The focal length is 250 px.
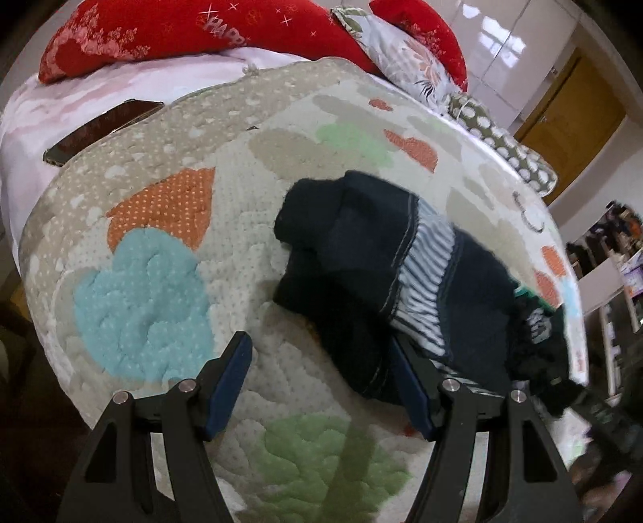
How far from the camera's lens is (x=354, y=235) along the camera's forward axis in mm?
127

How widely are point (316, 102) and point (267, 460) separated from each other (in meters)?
0.380

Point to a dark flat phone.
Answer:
(100, 133)

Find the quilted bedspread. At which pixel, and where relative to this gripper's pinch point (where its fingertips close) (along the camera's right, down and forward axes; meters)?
[168, 257], offset (-0.084, -0.042, -0.010)

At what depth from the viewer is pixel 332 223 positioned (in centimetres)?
12.9

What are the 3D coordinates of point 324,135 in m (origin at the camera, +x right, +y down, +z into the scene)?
(0.006, -0.148, 0.242)

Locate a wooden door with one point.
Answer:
[570, 112]

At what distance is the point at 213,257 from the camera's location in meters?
0.133

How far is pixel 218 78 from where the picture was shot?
0.285 meters

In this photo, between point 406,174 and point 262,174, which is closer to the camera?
point 262,174

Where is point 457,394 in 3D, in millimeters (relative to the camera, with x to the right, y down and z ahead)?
(46, 41, 65)

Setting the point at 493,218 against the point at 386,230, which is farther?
the point at 493,218

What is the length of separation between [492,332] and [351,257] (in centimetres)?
12.5

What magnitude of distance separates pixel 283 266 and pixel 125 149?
0.573 ft

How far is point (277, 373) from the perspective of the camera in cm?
11.4

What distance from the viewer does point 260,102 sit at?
245 mm

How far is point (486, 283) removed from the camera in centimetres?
15.4

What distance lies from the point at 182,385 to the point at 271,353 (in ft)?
0.178

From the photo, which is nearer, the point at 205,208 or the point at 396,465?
the point at 396,465

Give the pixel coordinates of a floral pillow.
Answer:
(406, 56)

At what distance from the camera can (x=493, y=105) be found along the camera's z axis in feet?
4.110
